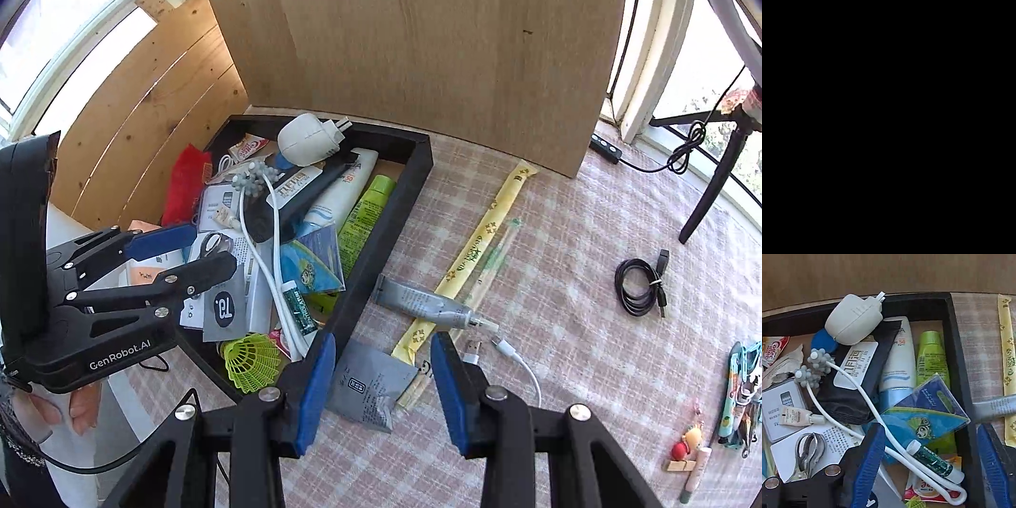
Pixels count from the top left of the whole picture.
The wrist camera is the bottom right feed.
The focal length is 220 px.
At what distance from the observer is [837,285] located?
0.335m

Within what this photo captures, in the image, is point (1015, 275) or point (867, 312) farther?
point (1015, 275)

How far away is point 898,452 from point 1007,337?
22.1cm

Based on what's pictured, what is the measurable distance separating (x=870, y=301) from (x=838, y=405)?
0.127 m

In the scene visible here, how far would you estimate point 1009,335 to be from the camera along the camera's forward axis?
0.907 feet

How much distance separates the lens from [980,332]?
296mm

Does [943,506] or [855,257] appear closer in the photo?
[943,506]

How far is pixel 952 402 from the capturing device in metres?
0.208

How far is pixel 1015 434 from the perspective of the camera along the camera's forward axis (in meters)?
0.226

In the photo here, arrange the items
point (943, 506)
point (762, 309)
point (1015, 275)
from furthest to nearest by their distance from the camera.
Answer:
point (762, 309) → point (1015, 275) → point (943, 506)

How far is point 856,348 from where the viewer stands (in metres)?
0.274

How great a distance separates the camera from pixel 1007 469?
67 millimetres

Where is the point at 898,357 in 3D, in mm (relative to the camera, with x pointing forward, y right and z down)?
(264, 11, -28)

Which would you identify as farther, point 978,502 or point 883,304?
point 883,304

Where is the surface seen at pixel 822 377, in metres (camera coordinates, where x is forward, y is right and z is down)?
(0.266, -0.085, -0.003)

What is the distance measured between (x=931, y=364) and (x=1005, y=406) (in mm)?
106

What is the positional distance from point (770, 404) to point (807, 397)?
5.3 cm

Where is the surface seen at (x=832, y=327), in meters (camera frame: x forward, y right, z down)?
(0.244, -0.068, -0.061)

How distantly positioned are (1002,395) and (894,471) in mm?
168

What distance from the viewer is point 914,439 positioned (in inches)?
8.90

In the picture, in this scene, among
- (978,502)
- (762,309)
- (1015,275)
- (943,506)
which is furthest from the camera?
(762,309)

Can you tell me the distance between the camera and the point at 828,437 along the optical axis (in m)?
0.229
